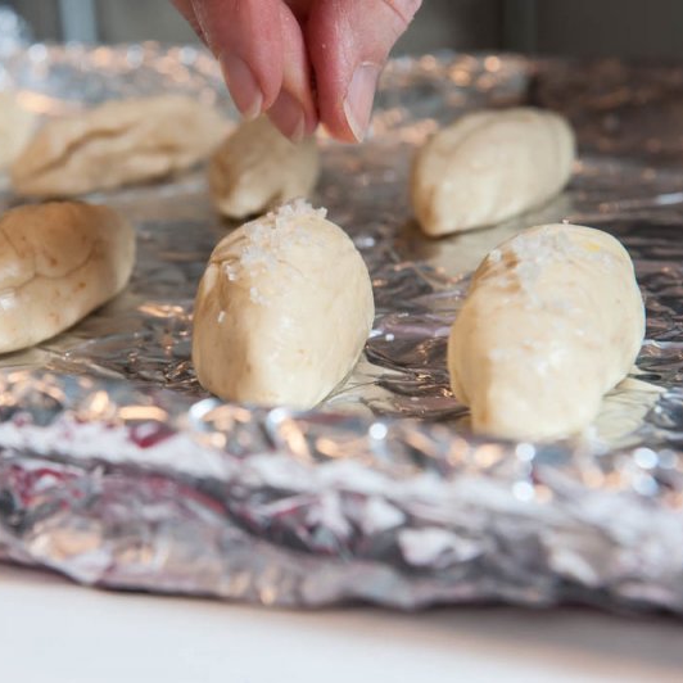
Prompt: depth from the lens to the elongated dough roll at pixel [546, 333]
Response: That's 30.2cm.

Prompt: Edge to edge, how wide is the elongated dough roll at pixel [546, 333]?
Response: It's about 4.0cm across.

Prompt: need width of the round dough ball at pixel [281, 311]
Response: About 3.2cm across.

